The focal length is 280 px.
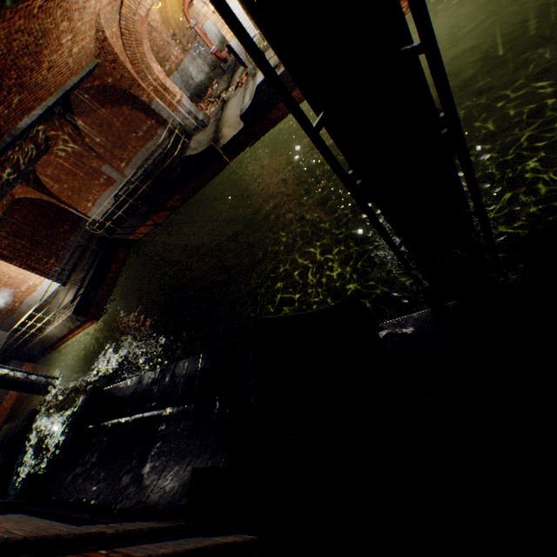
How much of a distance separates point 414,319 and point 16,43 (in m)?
8.66

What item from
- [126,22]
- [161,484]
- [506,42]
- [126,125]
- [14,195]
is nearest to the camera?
[161,484]

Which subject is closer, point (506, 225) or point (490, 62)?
point (506, 225)

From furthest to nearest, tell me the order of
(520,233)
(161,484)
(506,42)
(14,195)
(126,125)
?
(14,195)
(126,125)
(506,42)
(520,233)
(161,484)

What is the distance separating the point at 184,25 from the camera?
55.3 ft

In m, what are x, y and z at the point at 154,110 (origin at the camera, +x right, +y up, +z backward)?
(-5.73, 7.74, -12.86)

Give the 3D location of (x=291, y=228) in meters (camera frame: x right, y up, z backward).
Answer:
(0.66, 2.45, -13.64)

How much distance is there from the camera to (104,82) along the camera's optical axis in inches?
446

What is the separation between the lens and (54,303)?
16.3 metres

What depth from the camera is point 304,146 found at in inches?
466

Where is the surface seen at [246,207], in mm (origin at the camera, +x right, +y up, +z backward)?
(-1654, 3693, -14500)

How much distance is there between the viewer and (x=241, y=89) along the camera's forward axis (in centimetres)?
1342

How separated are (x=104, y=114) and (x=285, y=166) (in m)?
8.77

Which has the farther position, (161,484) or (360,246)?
(360,246)

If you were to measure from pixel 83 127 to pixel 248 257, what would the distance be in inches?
398

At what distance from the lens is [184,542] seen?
2.10 meters

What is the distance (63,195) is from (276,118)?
14075 millimetres

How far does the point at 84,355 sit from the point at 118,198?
33.7ft

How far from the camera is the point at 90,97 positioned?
12414mm

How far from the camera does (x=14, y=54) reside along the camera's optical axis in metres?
5.64

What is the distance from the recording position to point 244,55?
1120 centimetres

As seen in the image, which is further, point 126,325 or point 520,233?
point 126,325

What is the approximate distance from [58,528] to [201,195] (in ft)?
44.3
